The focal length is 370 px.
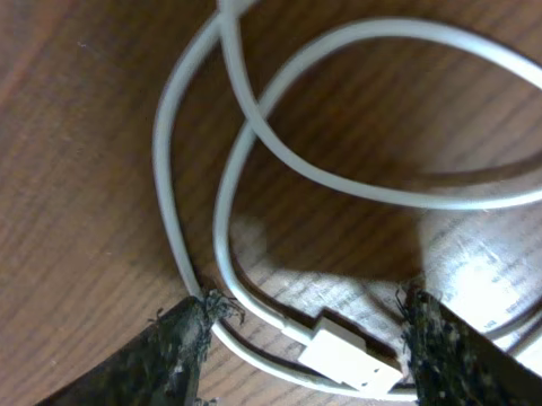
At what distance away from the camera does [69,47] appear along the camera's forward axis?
0.282ft

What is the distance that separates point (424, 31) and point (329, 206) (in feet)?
0.139

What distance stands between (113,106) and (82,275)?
0.167 ft

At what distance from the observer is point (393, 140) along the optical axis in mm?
79

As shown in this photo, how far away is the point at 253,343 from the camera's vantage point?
106mm

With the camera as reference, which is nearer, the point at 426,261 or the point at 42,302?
the point at 426,261

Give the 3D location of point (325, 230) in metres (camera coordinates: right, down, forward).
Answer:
(0.014, 0.007, 0.090)

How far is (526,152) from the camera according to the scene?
74 mm

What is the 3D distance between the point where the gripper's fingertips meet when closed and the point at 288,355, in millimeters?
14

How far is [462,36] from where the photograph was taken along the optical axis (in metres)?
0.069

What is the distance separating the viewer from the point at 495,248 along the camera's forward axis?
8.2 cm

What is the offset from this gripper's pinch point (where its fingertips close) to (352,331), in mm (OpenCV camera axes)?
(15, 1, 4)

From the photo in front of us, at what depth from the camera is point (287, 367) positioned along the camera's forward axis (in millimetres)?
107

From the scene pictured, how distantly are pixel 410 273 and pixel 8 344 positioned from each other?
0.420 ft

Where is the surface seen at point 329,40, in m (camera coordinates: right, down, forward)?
(0.012, -0.033, 0.074)

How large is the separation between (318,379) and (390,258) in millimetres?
44

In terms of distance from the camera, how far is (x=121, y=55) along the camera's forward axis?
0.084 meters

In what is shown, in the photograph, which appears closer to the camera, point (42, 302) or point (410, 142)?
point (410, 142)

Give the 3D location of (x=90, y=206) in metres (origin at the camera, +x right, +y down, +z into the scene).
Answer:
(-0.047, 0.001, 0.100)

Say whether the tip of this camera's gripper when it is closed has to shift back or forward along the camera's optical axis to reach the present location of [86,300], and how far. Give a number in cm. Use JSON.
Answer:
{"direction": "forward", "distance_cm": 1.7}

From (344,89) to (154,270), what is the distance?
0.227 ft

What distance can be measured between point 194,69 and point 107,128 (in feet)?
0.087

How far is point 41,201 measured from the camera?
10.2 centimetres

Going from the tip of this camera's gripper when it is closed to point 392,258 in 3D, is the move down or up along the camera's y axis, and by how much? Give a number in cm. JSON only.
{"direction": "up", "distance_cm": 2.1}

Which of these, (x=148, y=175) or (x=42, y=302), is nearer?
(x=148, y=175)
